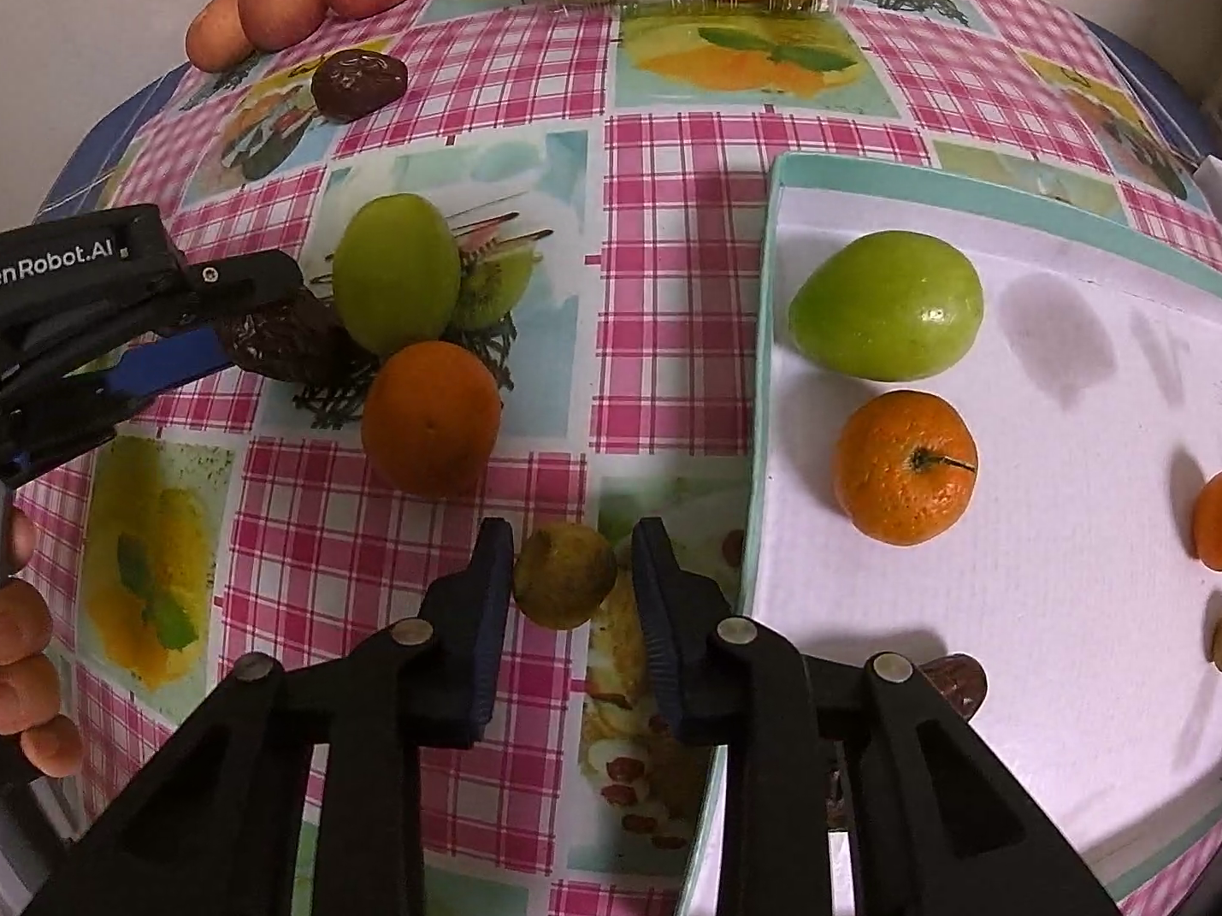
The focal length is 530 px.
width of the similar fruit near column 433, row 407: 1.3 in
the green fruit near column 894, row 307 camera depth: 3.9 in
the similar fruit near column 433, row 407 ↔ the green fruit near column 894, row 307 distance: 4.2 in
